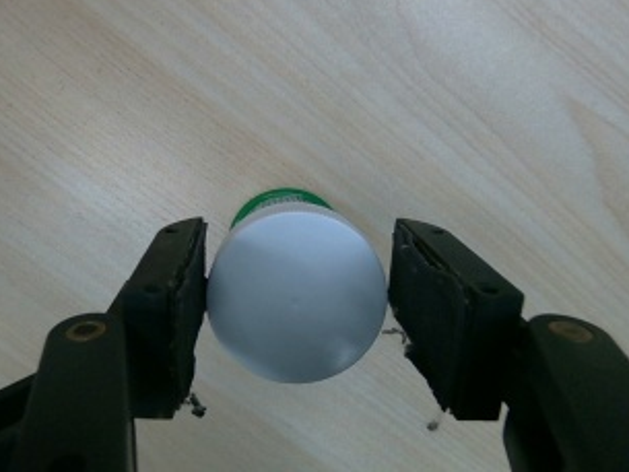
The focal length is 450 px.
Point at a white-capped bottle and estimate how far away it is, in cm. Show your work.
Pixel: (298, 291)
Endpoints: (227, 233), (364, 351)
Size in pixels = sqrt((364 - 227)**2 + (351 - 233)**2) = 181 px
Physical size ~ 3.5 cm
Depth = focal length * physical size / size in pixels = 450 * 3.5 / 181 = 8.7 cm
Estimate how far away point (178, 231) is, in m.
0.09
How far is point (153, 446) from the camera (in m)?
0.17
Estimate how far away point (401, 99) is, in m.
0.14
